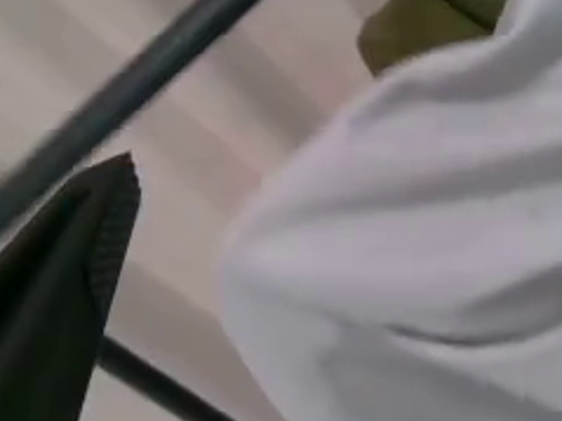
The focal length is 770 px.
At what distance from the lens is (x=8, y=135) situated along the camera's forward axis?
1.129m

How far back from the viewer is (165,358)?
52.06 inches

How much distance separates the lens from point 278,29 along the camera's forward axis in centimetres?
114.6

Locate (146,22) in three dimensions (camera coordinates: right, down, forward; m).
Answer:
(-0.183, -0.262, 1.088)

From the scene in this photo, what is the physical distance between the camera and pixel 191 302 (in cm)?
135.1

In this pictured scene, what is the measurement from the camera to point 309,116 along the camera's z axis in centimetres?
121.4

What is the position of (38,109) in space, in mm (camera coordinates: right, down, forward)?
(-337, -142, 1118)

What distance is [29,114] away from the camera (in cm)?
111.9

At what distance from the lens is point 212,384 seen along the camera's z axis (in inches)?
54.26

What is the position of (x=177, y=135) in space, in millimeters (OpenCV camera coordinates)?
(-154, -114, 1193)

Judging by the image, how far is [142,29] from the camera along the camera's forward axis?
109.2 centimetres

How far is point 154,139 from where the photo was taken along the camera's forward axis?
3.896 ft
